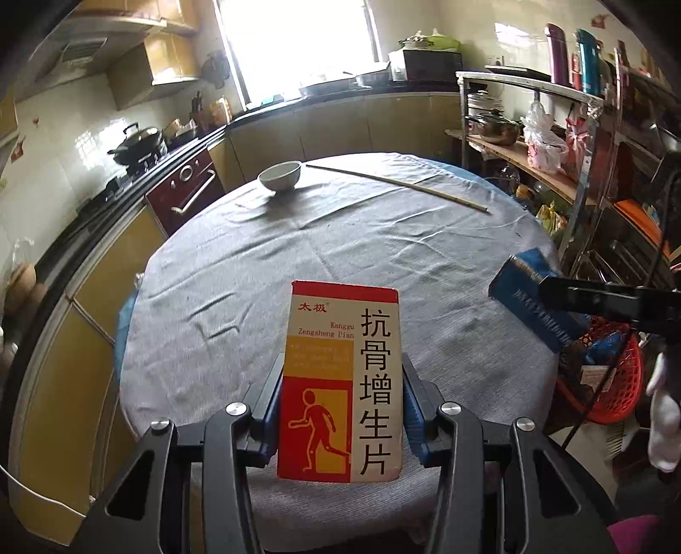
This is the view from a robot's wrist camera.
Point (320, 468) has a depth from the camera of 7.7 centimetres.
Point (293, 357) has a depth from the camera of 9.6 centimetres.
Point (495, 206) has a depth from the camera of 41.9 centimetres.
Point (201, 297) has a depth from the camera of 40.1 centimetres.
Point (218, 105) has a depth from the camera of 143.6 centimetres.
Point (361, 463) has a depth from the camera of 7.9 centimetres.
